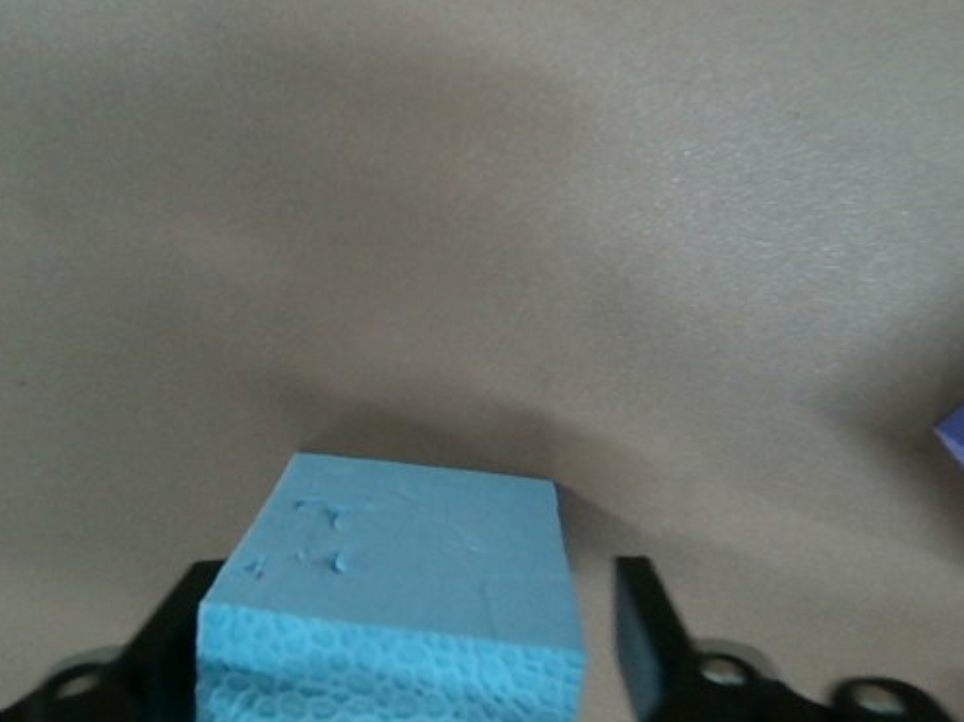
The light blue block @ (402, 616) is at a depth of 11.5 cm.
